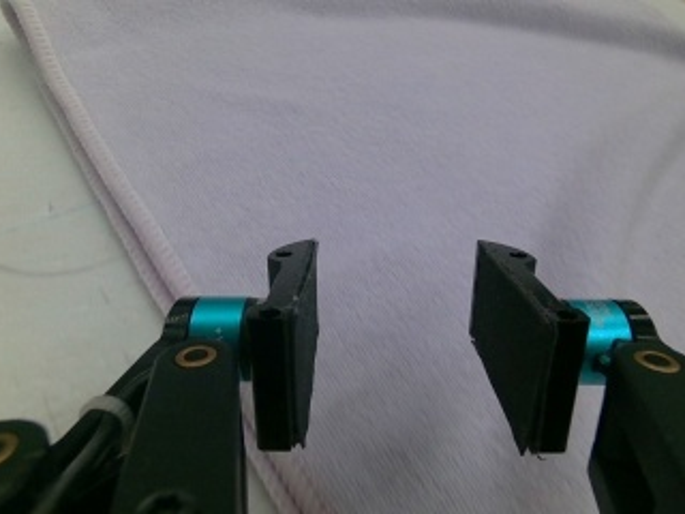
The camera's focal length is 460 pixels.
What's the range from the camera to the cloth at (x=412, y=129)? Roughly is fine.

20 cm

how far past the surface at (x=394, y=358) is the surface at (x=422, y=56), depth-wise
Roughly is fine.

10 cm

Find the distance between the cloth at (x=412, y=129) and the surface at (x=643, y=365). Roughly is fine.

15 cm

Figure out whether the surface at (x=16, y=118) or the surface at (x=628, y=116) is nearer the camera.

the surface at (x=16, y=118)

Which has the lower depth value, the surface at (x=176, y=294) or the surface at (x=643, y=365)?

the surface at (x=643, y=365)

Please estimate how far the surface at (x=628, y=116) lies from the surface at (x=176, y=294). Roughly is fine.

24 cm

